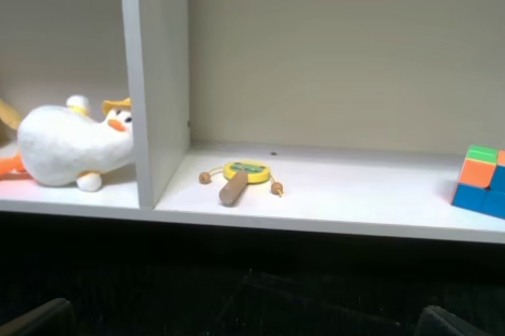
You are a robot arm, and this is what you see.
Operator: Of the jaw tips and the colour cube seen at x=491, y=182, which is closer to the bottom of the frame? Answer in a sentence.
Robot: The jaw tips are nearer the bottom of the frame than the colour cube seen at x=491, y=182.
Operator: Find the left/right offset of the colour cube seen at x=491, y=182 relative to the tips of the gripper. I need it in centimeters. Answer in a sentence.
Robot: The lateral shift required before the jaws line up with the colour cube seen at x=491, y=182 is 23.0 cm right.
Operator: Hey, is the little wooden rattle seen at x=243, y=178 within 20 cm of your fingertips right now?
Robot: nope
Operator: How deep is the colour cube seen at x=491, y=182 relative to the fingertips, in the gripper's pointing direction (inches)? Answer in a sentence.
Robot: Only counting the approach direction, the colour cube seen at x=491, y=182 is forward of the fingertip plane by 10.1 in.
